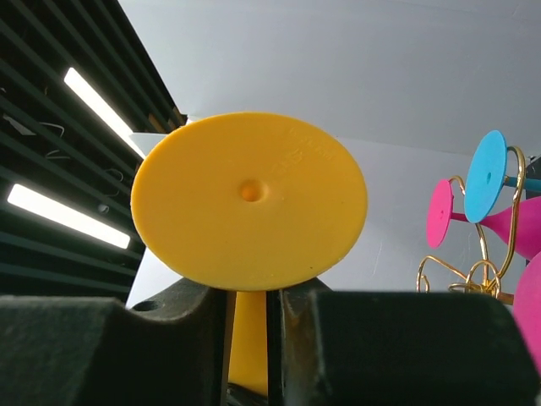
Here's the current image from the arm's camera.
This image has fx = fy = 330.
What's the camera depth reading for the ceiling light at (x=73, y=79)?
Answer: 197.7 centimetres.
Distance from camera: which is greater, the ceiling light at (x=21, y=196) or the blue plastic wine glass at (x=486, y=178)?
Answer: The ceiling light.
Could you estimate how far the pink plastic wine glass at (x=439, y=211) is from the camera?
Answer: 35.4 centimetres.
